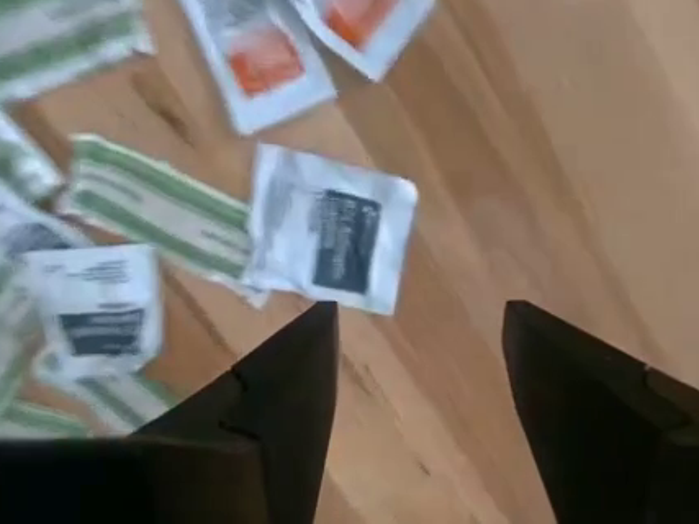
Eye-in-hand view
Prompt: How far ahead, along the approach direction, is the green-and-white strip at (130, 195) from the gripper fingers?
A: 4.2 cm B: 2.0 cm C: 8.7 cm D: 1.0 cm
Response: C

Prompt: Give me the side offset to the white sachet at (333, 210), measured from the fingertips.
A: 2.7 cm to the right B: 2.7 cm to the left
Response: B

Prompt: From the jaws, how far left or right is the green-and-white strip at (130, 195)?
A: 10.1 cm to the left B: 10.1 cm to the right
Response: A

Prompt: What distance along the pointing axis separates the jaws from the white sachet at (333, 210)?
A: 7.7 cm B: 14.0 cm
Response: A

